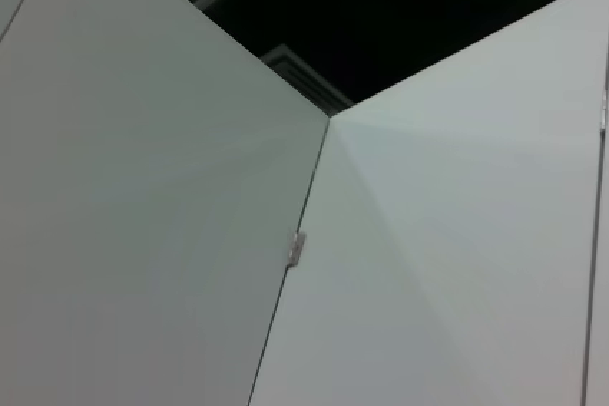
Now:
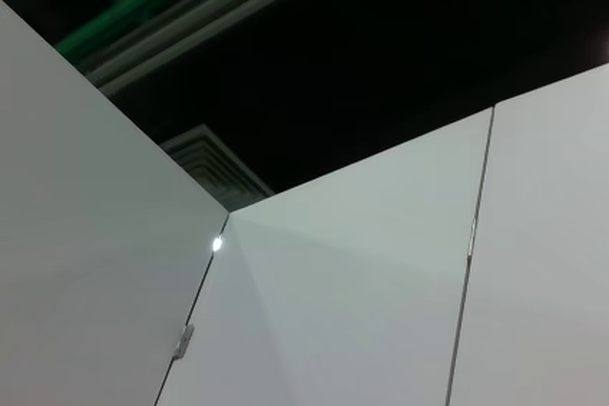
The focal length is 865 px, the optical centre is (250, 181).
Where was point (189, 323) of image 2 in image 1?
[300, 231]
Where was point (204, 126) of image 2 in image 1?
[284, 47]
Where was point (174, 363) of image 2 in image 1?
[288, 271]
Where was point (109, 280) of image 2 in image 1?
[217, 192]
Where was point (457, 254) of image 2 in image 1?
[589, 129]
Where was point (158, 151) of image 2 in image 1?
[255, 60]
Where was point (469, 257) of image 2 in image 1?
[602, 131]
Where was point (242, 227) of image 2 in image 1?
[346, 130]
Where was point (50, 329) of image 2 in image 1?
[166, 242]
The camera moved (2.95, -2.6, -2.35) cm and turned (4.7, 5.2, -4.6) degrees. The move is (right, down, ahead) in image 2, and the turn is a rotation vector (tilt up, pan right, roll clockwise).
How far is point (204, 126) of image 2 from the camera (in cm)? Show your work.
In image 1: (284, 47)
Lens distortion: small
Without the rotation = (284, 47) rotated by (-4.7, -5.2, 4.6) degrees = (213, 119)
Parallax in x = 213 − 204 = 9 px, too small to triangulate
Depth ≈ 305.4 cm
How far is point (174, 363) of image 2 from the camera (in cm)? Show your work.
In image 1: (288, 271)
Lens distortion: small
Without the rotation = (288, 271) rotated by (-4.7, -5.2, 4.6) degrees = (199, 343)
Parallax in x = 199 − 174 = 25 px
Pixels from centre = 199 − 250 = -51 px
Depth = (focal length × move right − pixels from centre × move ahead) / parallax = (865 × 2.95 − (-51) × (-2.35)) / 25 = (2551.75 − 119.85) / 25 = 2431.9 / 25 = 97.3 cm
